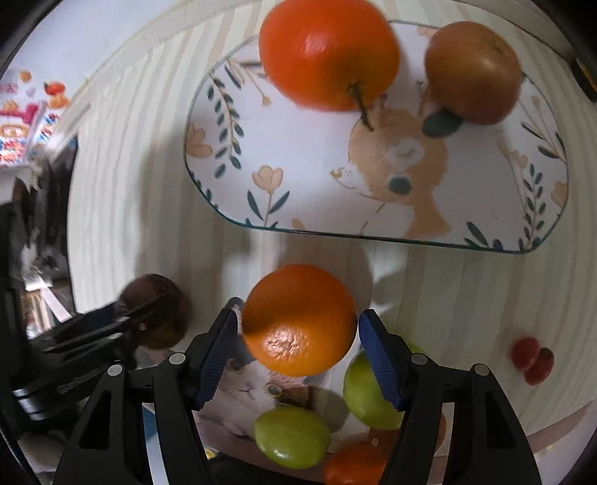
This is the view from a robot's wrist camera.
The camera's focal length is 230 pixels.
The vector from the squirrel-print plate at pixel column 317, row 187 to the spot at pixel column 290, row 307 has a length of 7.2cm.
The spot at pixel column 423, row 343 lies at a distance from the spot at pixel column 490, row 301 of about 5.7cm.
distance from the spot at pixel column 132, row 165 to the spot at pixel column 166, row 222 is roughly 9.9cm
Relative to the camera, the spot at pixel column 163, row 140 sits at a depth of 18.0cm.
